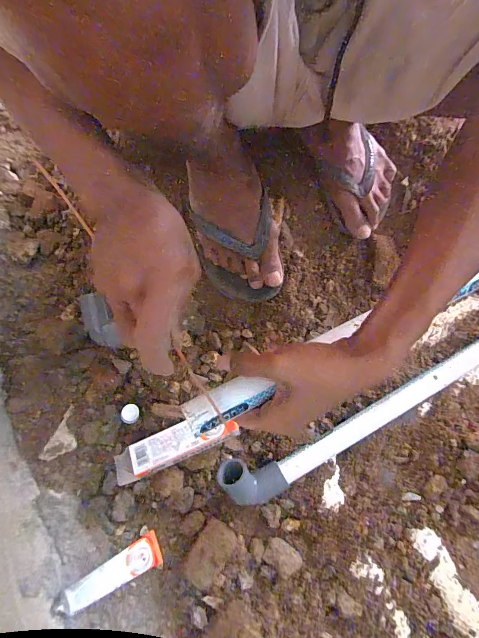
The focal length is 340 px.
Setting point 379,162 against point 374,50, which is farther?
point 379,162

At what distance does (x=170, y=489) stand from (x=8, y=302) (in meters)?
0.37

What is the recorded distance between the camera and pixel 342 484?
0.50 meters

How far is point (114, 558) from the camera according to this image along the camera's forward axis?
42.2 cm

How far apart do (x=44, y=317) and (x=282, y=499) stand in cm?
44.2

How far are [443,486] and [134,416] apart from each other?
17.41 inches

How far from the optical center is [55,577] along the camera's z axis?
15.47 inches

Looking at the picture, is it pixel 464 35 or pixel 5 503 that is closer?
pixel 464 35

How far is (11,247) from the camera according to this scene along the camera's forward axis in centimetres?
56.8

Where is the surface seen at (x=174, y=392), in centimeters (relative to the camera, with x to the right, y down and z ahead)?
(-8.9, 10.0, 46.4)

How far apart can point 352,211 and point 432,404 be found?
1.027ft

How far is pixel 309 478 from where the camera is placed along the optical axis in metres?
0.49

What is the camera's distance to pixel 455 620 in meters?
0.45

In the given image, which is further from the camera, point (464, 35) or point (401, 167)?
point (401, 167)

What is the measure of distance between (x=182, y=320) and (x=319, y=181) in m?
0.27

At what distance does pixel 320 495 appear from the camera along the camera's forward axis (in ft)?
1.61

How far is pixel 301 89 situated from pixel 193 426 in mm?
340

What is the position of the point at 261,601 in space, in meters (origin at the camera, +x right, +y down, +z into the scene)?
(0.029, 0.373, 0.451)

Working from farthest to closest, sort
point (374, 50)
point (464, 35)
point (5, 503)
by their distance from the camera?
point (5, 503), point (374, 50), point (464, 35)

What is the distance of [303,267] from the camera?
0.49m

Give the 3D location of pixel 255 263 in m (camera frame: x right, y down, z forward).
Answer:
(0.021, -0.072, 0.445)

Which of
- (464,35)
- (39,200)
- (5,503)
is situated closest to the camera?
(464,35)

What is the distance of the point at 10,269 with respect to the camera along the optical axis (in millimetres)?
549
